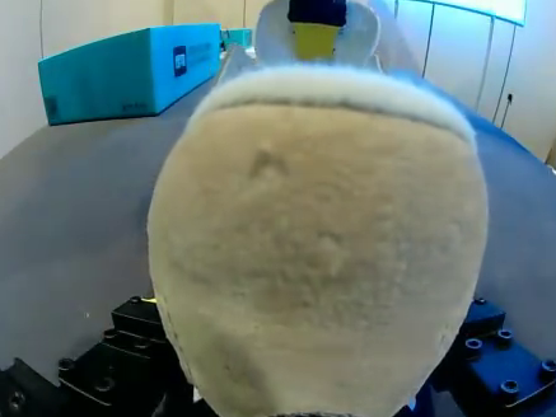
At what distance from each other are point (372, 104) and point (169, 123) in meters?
0.366

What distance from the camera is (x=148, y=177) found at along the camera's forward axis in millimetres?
237

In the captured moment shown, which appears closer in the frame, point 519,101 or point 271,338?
point 271,338

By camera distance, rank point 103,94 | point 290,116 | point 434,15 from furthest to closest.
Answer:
point 434,15 → point 103,94 → point 290,116

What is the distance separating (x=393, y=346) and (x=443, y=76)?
2344 mm

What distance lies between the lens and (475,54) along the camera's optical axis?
54.53 inches

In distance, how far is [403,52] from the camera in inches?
66.05

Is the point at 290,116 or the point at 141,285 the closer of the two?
the point at 290,116

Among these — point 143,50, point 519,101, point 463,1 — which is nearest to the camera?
point 143,50

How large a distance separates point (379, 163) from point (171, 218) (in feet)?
0.125

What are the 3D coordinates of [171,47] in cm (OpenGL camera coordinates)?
(-18.8, 26.1, -36.7)

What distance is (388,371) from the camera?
46 millimetres

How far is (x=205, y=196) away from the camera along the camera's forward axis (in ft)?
0.149

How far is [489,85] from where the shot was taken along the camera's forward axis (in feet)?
5.187

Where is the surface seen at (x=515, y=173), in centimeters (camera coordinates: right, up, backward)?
(31.1, 3.9, -24.9)

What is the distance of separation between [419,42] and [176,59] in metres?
2.010

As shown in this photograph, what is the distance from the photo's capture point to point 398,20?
1534 mm

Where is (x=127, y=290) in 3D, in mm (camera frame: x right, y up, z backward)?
(-91, -51, -139)

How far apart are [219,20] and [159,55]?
226.2cm

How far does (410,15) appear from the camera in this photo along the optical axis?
147.7 centimetres

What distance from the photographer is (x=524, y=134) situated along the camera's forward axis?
5.414 feet

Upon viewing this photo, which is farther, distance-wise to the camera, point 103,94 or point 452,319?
point 103,94

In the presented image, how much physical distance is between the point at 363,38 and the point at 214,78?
562 millimetres
